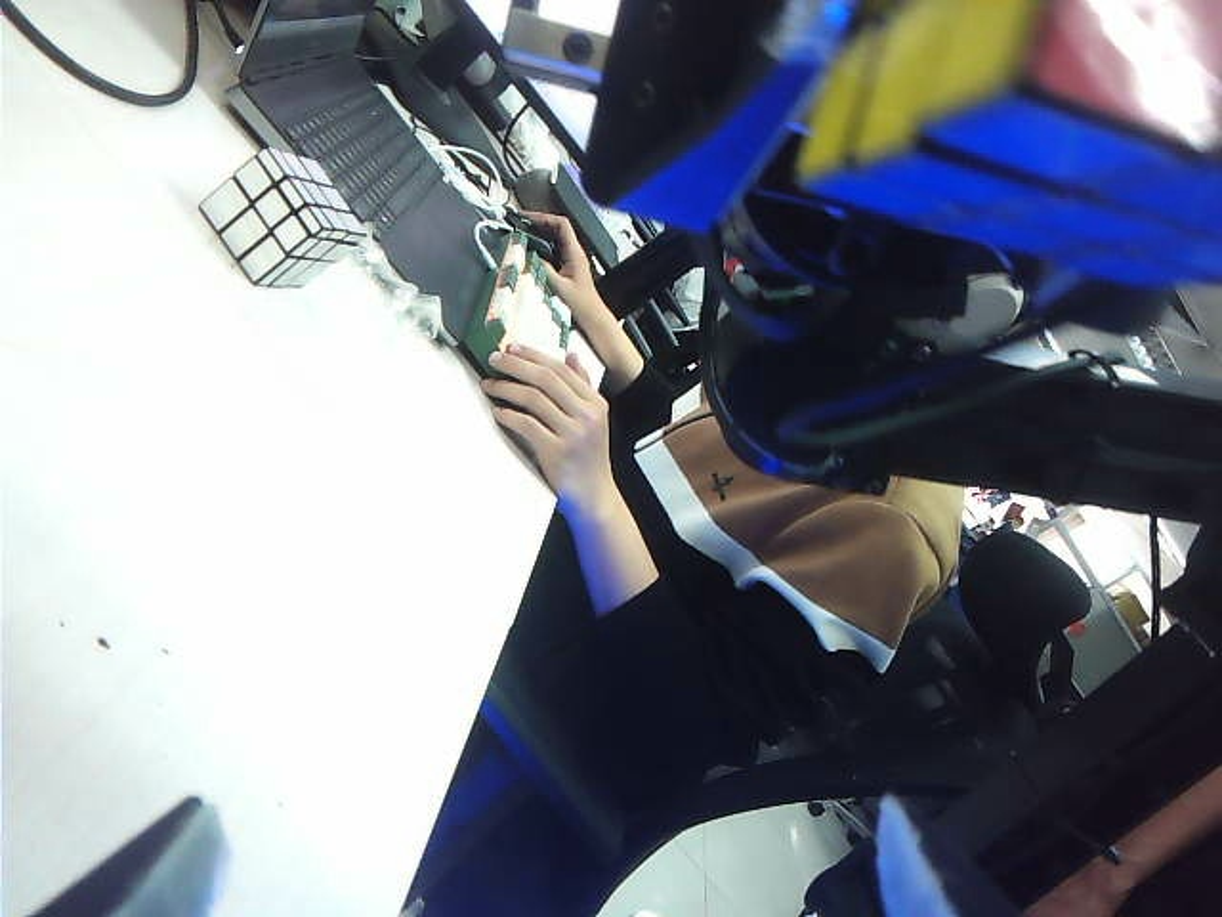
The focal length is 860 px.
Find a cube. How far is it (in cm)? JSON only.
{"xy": [277, 214], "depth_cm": 50.6}
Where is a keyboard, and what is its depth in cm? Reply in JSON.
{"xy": [371, 153], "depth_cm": 78.4}
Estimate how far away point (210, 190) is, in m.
0.538
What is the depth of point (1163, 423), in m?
0.315
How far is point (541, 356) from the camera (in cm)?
75.9
